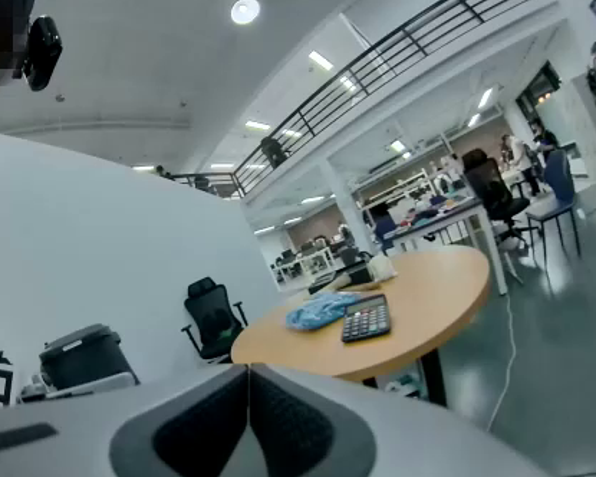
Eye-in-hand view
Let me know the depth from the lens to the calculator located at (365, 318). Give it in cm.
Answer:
55 centimetres
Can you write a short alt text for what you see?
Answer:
A tilted wrist-camera view of an open-plan office with a round wooden table in front and a railed upper level above.
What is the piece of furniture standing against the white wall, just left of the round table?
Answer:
It is a black office chair with armrests.
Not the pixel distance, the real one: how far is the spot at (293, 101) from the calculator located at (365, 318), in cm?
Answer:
818 centimetres
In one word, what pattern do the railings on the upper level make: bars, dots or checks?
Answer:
Bars
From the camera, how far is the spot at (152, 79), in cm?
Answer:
411 centimetres
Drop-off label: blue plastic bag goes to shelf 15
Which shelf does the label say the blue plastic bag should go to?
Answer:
Shelf 15
